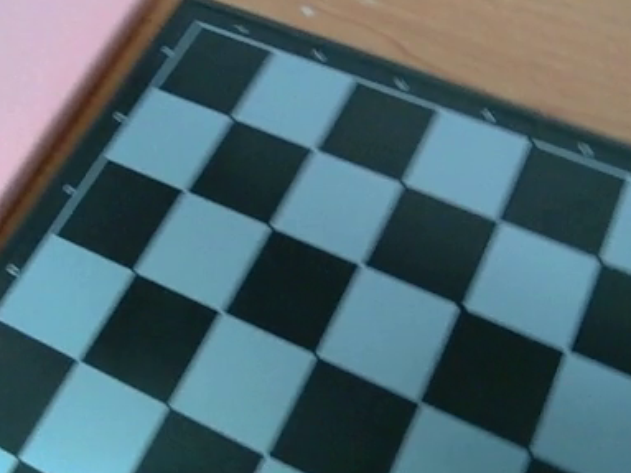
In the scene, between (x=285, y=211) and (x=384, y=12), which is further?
(x=384, y=12)

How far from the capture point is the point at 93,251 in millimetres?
208

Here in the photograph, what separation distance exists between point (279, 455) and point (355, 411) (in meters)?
0.024

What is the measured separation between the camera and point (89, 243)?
20.9 cm

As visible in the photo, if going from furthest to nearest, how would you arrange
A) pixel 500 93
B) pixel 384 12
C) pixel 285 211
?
1. pixel 384 12
2. pixel 500 93
3. pixel 285 211

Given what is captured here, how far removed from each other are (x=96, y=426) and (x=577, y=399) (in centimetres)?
13.7

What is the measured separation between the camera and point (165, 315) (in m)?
0.196

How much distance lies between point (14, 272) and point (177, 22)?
0.111 meters

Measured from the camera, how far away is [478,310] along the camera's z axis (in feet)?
0.624

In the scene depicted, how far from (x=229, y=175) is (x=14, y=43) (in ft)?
0.385

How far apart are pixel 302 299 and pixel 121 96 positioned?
0.103m

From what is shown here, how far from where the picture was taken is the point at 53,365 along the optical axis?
191mm

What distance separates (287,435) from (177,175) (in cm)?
9.5

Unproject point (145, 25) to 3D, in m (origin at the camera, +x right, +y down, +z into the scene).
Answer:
(-0.067, -0.083, 0.265)

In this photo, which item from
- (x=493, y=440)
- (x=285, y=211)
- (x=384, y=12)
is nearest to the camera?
(x=493, y=440)

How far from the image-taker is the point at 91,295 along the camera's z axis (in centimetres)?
20.1

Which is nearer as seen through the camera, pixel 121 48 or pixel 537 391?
pixel 537 391

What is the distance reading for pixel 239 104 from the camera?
23.0 centimetres

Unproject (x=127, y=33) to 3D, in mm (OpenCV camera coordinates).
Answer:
(-73, -79, 260)

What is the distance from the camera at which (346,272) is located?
198 mm

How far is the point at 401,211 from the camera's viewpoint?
20.7 cm

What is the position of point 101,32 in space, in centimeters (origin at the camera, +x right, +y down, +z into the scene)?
(-8.5, -8.0, 26.3)

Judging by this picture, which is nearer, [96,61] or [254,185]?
[254,185]
